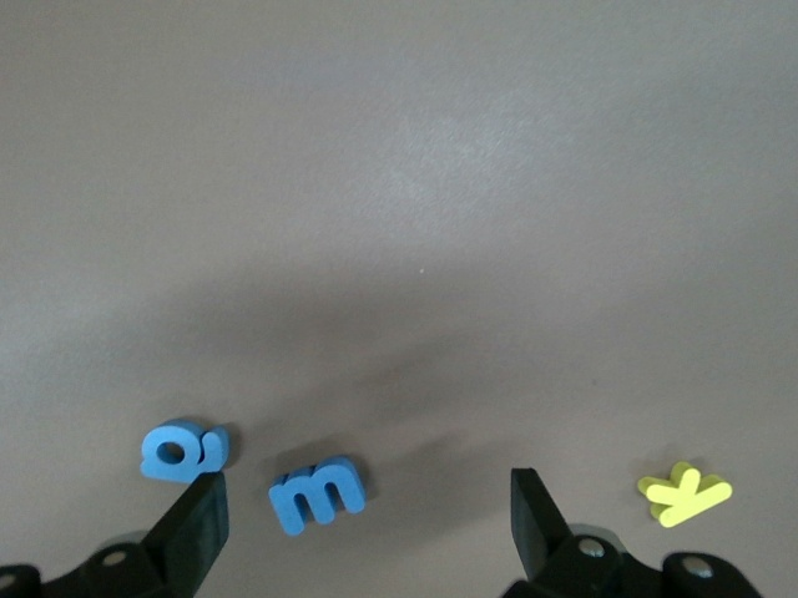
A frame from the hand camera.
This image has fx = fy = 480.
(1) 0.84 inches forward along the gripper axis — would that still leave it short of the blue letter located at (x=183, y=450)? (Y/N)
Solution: Y
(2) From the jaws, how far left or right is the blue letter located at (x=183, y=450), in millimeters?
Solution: Left by 80 millimeters
